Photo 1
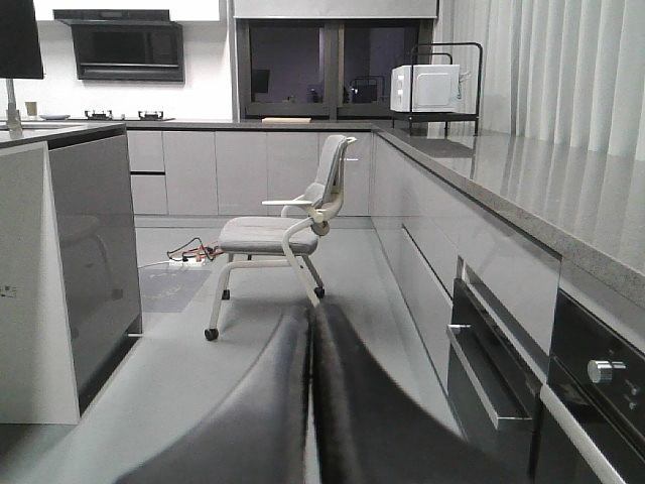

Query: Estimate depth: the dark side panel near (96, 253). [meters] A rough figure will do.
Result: 1.8 m
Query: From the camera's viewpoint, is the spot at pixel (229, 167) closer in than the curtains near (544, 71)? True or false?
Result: false
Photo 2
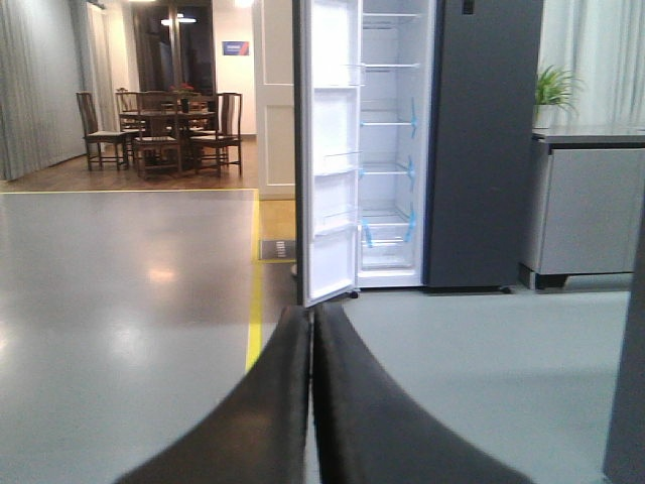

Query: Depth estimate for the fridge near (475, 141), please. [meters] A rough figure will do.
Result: 2.4 m
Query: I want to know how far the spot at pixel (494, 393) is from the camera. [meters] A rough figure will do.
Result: 1.7 m
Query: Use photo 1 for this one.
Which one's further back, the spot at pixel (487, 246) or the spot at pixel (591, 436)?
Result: the spot at pixel (487, 246)
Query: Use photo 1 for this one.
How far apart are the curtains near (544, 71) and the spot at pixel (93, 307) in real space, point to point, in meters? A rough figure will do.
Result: 2.2 m
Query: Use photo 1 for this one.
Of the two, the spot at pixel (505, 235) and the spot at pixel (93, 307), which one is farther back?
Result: the spot at pixel (93, 307)
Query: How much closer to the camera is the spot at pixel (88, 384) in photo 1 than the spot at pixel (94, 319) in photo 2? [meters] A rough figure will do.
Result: 0.6 m
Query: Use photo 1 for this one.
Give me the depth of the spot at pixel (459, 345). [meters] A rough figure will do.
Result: 1.3 m
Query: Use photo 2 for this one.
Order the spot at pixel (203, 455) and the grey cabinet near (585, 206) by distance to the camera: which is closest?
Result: the spot at pixel (203, 455)
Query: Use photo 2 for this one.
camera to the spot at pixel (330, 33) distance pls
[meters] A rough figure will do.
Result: 2.1 m
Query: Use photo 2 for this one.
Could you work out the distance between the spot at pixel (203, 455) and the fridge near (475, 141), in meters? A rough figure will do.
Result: 2.5 m
